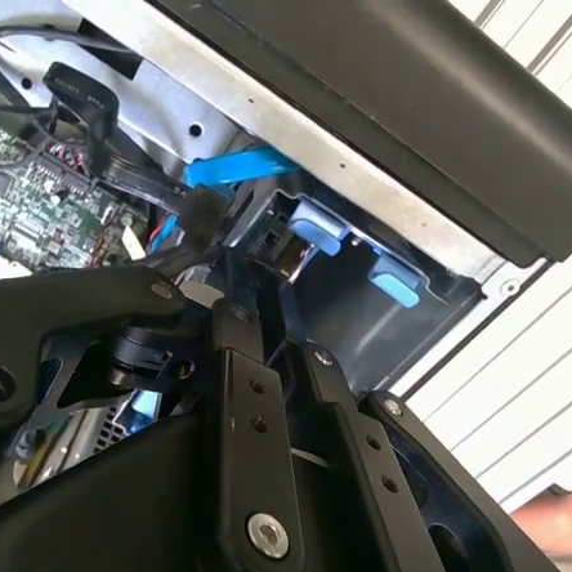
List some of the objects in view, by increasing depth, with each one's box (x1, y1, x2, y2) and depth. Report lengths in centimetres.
1. blue plastic latch: [184, 147, 299, 188], 13.9 cm
2. blue plastic latch: [289, 200, 348, 256], 14.9 cm
3. blue plastic latch: [368, 251, 423, 308], 15.5 cm
4. black cable: [139, 201, 160, 246], 29.4 cm

